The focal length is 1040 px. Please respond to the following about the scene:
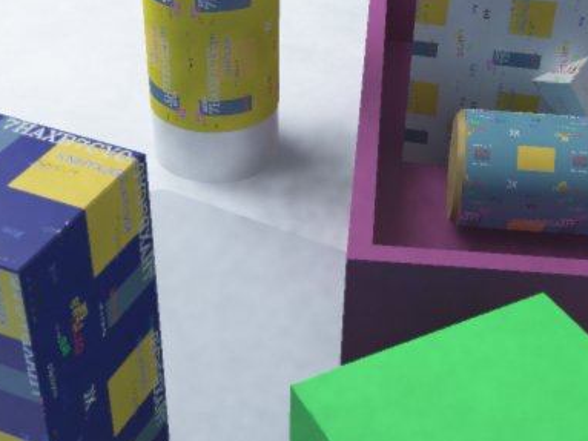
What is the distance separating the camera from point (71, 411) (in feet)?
1.240

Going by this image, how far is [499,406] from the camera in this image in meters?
0.437

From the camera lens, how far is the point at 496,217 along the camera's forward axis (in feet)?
2.076

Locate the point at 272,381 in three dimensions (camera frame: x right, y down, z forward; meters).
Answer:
(-0.011, 0.086, 0.558)

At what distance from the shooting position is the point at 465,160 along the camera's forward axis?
0.619m

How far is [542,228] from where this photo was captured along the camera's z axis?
2.098 ft

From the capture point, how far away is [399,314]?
0.542m

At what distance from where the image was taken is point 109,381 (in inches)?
15.75

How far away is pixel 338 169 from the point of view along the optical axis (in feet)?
2.377

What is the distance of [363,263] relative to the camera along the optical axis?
525mm

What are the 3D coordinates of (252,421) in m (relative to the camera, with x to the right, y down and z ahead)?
(-0.021, 0.103, 0.535)
